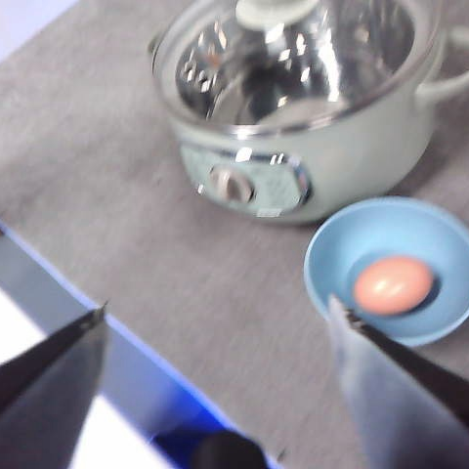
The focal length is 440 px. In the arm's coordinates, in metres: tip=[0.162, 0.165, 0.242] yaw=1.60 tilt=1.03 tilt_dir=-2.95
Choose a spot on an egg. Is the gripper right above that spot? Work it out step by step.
Egg: at (393, 286)
Spot straight below the gripper: (300, 459)
Offset right in the picture ≈ 0.084 m
Offset up in the picture ≈ 0.107 m
Picture right, in the arm's axes = (cos(yaw), sin(yaw)) = (cos(1.60), sin(1.60)) = (-0.029, 1.000)
Picture up, in the arm's axes = (-sin(yaw), cos(yaw)) = (-1.000, -0.029)
Move = offset right × picture right + offset up × picture up = 0.084 × (-0.029, 1.000) + 0.107 × (-1.000, -0.029) = (-0.109, 0.081) m
Goal = tip + move = (0.162, 0.165) + (-0.109, 0.081) = (0.053, 0.246) m
Length of the move = √((-0.109)² + 0.081²) = 0.136 m
Lined up (within 0.02 m)? 0.136 ≥ 0.02, so no
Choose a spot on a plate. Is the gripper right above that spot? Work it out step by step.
Plate: at (448, 245)
Spot straight below the gripper: (300, 459)
Offset right in the picture ≈ 0.130 m
Offset up in the picture ≈ 0.135 m
Picture right, in the arm's axes = (cos(yaw), sin(yaw)) = (cos(1.60), sin(1.60)) = (-0.029, 1.000)
Picture up, in the arm's axes = (-sin(yaw), cos(yaw)) = (-1.000, -0.029)
Move = offset right × picture right + offset up × picture up = 0.130 × (-0.029, 1.000) + 0.135 × (-1.000, -0.029) = (-0.139, 0.126) m
Goal = tip + move = (0.162, 0.165) + (-0.139, 0.126) = (0.023, 0.291) m
Length of the move = √((-0.139)² + 0.126²) = 0.188 m
Lined up (within 0.02 m)? 0.188 ≥ 0.02, so no
